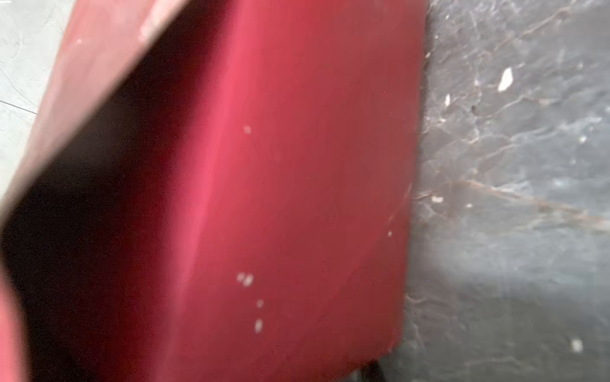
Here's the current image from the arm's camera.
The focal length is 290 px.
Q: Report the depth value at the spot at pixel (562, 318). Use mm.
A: approx. 66 millimetres
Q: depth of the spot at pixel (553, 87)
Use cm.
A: approx. 7.9 centimetres
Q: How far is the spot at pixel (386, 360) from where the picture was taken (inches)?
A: approx. 3.6 inches
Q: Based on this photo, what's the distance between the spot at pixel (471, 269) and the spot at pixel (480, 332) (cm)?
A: approx. 1.6 centimetres
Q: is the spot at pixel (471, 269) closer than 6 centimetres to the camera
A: no
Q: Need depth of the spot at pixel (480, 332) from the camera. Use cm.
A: approx. 7.7 centimetres
